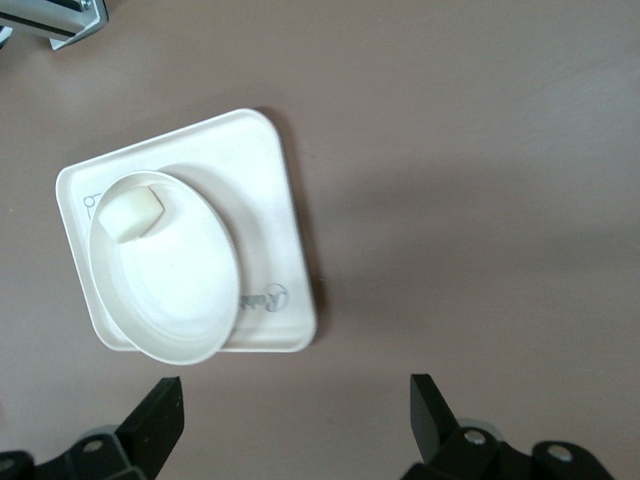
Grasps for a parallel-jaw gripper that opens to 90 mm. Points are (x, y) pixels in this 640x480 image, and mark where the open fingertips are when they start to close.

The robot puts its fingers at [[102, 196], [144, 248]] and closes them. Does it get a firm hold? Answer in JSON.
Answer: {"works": true}

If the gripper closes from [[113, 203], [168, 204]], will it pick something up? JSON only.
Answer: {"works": false, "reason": "finger_hits_object"}

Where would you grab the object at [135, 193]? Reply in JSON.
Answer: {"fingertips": [[126, 167], [153, 239]]}

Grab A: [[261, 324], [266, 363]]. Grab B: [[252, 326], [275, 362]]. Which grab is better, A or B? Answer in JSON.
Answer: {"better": "A", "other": "slips"}

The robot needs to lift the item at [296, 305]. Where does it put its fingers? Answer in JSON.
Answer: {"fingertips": [[265, 329], [271, 357]]}

